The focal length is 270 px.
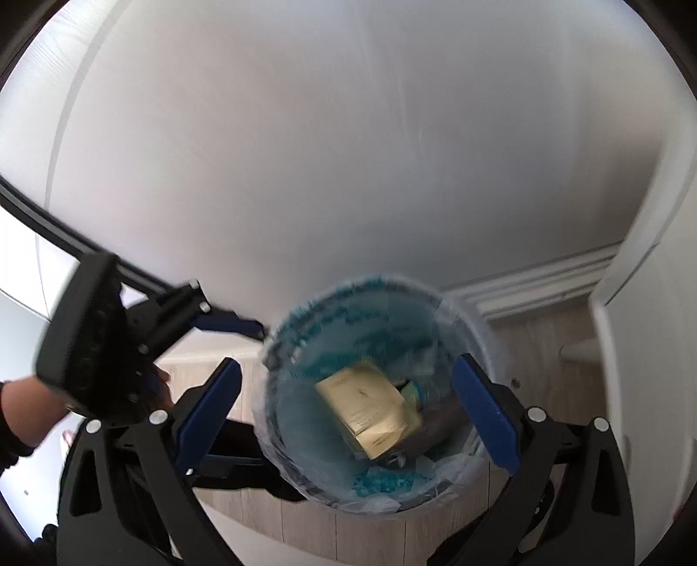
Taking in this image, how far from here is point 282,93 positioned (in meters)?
0.18

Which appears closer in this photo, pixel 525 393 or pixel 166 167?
pixel 166 167

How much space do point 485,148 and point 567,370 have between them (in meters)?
0.45

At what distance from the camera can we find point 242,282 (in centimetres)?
46.0

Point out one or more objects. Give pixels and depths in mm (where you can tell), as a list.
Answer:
- floor [545,348]: 421 mm
- bin [331,295]

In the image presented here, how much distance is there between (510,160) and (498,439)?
270 mm

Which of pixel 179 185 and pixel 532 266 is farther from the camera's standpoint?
pixel 532 266

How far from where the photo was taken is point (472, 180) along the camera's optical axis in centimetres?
24.9

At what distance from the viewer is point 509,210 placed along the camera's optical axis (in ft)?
0.91

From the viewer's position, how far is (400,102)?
0.18 m

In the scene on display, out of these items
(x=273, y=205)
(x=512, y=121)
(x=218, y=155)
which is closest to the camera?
(x=512, y=121)

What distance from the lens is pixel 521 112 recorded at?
15.8 cm

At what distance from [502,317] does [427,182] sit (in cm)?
32.3

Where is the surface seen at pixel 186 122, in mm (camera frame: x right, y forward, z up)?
(-158, 192, 179)

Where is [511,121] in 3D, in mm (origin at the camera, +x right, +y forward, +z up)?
(157, 171, 165)

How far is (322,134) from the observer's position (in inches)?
8.62

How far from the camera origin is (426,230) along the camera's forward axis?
336mm

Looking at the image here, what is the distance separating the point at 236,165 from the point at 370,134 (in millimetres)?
147
